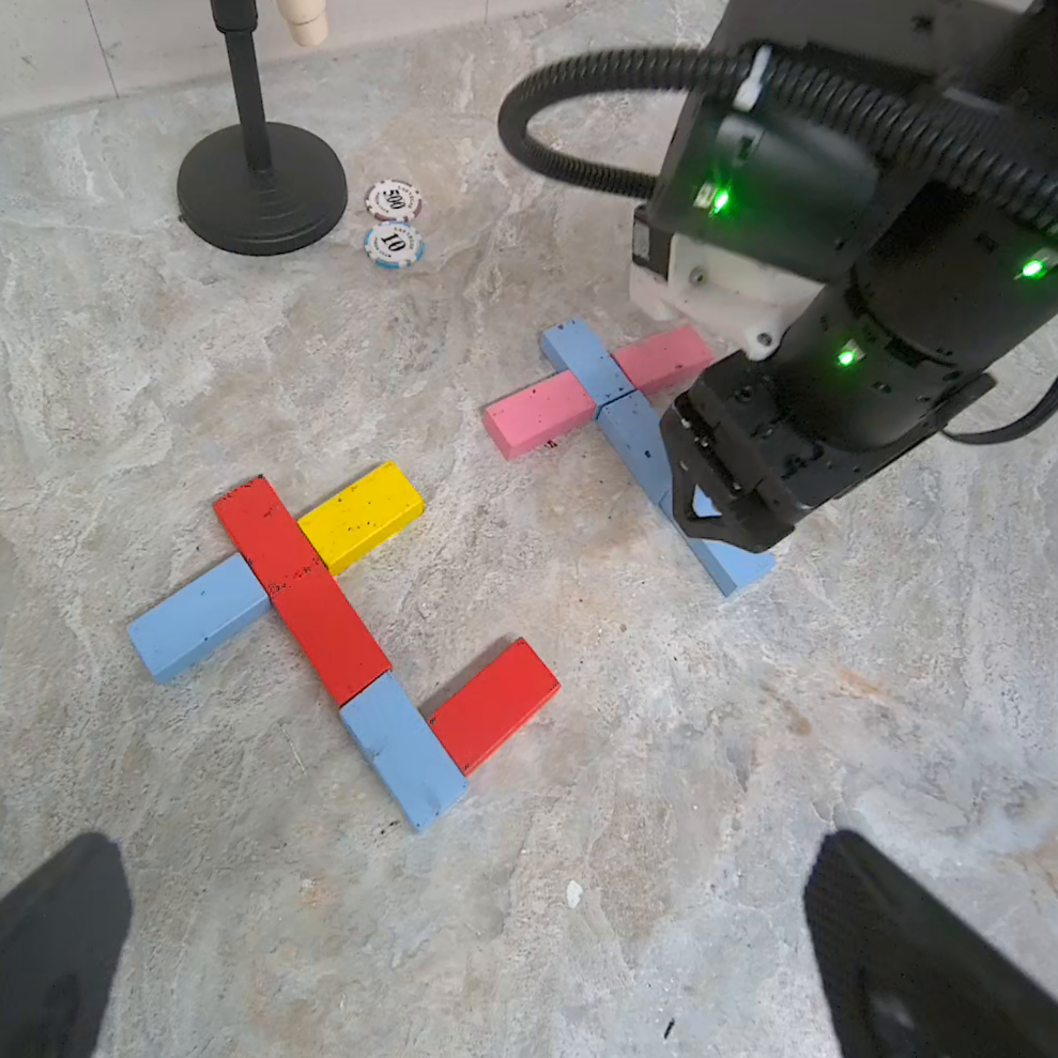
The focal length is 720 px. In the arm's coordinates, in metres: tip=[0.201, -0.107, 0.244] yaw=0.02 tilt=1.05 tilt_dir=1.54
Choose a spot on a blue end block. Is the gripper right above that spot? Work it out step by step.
Blue end block: at (400, 746)
Spot straight below the gripper: (415, 918)
Gap right in the image ≈ -0.009 m
Gap up in the image ≈ 0.060 m
Image right, in the arm's axes = (cos(yaw), sin(yaw)) = (cos(0.02), sin(0.02)) = (1.000, 0.020)
Image up, in the arm's axes = (-sin(yaw), cos(yaw)) = (-0.020, 1.000)
Move = gap right * image right + gap up * image up = -0.009 * (1.000, 0.020) + 0.060 * (-0.020, 1.000) = (-0.010, 0.060) m
Target = tip + move = (0.201, -0.107) + (-0.010, 0.060) = (0.191, -0.047) m
Distance to move = sqrt((-0.010)^2 + 0.060^2) = 0.061 m
Lined up (within 0.02 m)? 0.061 >= 0.02, so no
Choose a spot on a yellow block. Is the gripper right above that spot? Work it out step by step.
Yellow block: at (363, 516)
Spot straight below the gripper: (415, 918)
Gap right in the image ≈ -0.034 m
Gap up in the image ≈ 0.167 m
Image right, in the arm's axes = (cos(yaw), sin(yaw)) = (cos(0.02), sin(0.02)) = (1.000, 0.020)
Image up, in the arm's axes = (-sin(yaw), cos(yaw)) = (-0.020, 1.000)
Move = gap right * image right + gap up * image up = -0.034 * (1.000, 0.020) + 0.167 * (-0.020, 1.000) = (-0.037, 0.166) m
Target = tip + move = (0.201, -0.107) + (-0.037, 0.166) = (0.164, 0.059) m
Distance to move = sqrt((-0.037)^2 + 0.166^2) = 0.170 m
Lined up (within 0.02 m)? 0.170 >= 0.02, so no
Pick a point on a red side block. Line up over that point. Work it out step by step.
Red side block: at (496, 703)
Spot straight below the gripper: (415, 918)
Gap right in the image ≈ 0.035 m
Gap up in the image ≈ 0.079 m
Image right, in the arm's axes = (cos(yaw), sin(yaw)) = (cos(0.02), sin(0.02)) = (1.000, 0.020)
Image up, in the arm's axes = (-sin(yaw), cos(yaw)) = (-0.020, 1.000)
Move = gap right * image right + gap up * image up = 0.035 * (1.000, 0.020) + 0.079 * (-0.020, 1.000) = (0.033, 0.080) m
Target = tip + move = (0.201, -0.107) + (0.033, 0.080) = (0.234, -0.027) m
Distance to move = sqrt(0.033^2 + 0.080^2) = 0.087 m
Lined up before moving (within 0.02 m)? 0.087 >= 0.02, so no
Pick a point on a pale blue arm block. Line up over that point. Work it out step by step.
Pale blue arm block: at (202, 623)
Spot straight below the gripper: (415, 918)
Gap right in the image ≈ -0.104 m
Gap up in the image ≈ 0.110 m
Image right, in the arm's axes = (cos(yaw), sin(yaw)) = (cos(0.02), sin(0.02)) = (1.000, 0.020)
Image up, in the arm's axes = (-sin(yaw), cos(yaw)) = (-0.020, 1.000)
Move = gap right * image right + gap up * image up = -0.104 * (1.000, 0.020) + 0.110 * (-0.020, 1.000) = (-0.106, 0.108) m
Target = tip + move = (0.201, -0.107) + (-0.106, 0.108) = (0.095, 0.001) m
Distance to move = sqrt((-0.106)^2 + 0.108^2) = 0.151 m
Lined up before moving (within 0.02 m)? 0.151 >= 0.02, so no
